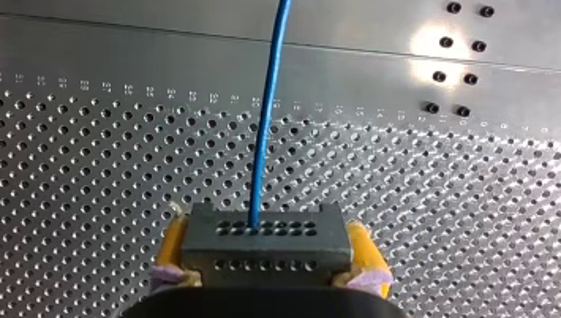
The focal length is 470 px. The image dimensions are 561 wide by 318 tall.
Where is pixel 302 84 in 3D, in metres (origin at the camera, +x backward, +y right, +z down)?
(-0.446, 0.021, -0.069)

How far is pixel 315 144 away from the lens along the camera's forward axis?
464mm

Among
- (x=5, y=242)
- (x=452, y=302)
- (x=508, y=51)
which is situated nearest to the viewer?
(x=508, y=51)

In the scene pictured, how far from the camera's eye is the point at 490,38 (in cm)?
44.2

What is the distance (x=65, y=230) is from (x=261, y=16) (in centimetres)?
28.9

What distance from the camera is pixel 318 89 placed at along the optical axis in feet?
1.471

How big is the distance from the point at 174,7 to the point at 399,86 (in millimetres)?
217

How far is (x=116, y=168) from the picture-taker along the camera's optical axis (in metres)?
0.462

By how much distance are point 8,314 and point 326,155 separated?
1.257 ft

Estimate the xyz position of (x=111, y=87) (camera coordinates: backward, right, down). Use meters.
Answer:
(-0.439, -0.157, -0.066)

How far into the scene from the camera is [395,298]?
1.710 ft

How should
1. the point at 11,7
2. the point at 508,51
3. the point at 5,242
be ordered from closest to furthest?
the point at 11,7 < the point at 508,51 < the point at 5,242

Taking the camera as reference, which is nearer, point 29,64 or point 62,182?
point 29,64

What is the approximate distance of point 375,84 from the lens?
1.475 ft

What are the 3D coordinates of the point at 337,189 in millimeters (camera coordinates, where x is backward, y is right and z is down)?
(-480, 57, 30)

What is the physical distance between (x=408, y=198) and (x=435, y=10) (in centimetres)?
18.1

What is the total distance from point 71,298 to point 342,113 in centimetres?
34.6

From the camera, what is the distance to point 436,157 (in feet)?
1.556

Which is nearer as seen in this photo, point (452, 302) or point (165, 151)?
point (165, 151)

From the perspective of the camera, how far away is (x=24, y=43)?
423 millimetres

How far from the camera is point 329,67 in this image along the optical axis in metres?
0.443

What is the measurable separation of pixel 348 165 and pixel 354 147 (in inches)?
0.73

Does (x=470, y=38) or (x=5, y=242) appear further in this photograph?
(x=5, y=242)
